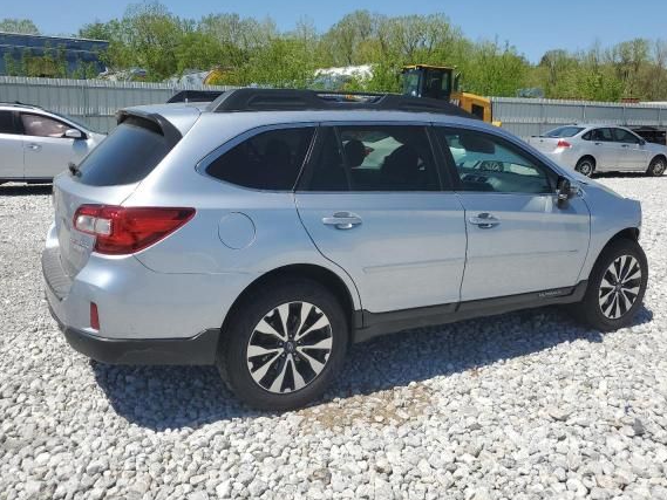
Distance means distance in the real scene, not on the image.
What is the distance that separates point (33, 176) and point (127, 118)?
807 centimetres

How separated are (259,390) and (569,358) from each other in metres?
2.35

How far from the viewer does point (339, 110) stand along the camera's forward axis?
366 cm

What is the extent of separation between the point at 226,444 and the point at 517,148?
9.27 feet

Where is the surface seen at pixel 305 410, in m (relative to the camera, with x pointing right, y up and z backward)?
(-0.17, -0.95, -3.54)

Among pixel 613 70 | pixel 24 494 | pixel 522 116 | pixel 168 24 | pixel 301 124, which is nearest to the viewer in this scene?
pixel 24 494

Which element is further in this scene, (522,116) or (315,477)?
(522,116)

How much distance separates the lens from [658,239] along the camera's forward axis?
8528 mm

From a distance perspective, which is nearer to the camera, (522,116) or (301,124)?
(301,124)

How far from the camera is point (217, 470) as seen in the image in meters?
2.96

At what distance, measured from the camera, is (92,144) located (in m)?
11.1

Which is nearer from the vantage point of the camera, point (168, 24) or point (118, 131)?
point (118, 131)

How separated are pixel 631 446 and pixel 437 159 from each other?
2.02m

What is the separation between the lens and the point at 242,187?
320 cm

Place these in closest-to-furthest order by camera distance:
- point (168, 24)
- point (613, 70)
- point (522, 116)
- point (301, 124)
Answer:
1. point (301, 124)
2. point (522, 116)
3. point (168, 24)
4. point (613, 70)

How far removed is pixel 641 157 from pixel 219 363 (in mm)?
18681

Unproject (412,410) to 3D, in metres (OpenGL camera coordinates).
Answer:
(0.47, -0.97, -3.59)

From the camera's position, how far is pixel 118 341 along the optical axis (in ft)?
9.93

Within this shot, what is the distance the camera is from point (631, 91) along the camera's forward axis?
185 ft

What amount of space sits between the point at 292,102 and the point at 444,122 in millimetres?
1089

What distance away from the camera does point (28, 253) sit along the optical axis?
6.79 m

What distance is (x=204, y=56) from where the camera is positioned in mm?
47632

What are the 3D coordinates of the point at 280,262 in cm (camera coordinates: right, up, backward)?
(-28, -7, -322)
